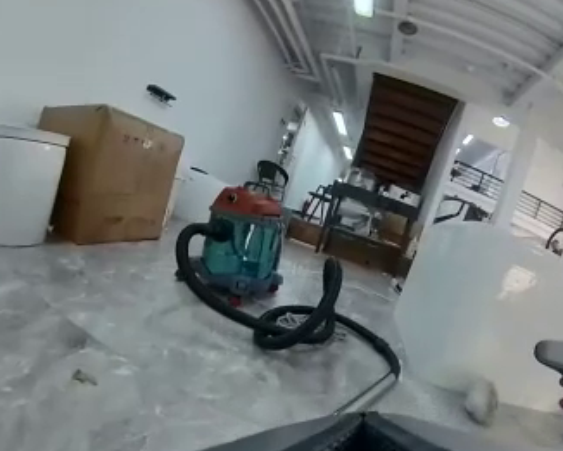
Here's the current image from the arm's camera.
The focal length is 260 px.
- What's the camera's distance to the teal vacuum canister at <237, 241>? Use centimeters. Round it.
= 105
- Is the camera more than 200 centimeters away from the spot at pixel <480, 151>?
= Yes.
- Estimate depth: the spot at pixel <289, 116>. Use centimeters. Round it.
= 485
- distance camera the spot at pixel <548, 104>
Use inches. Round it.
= 89
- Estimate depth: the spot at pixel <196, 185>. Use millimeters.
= 2636
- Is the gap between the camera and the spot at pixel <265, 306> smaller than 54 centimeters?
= No.
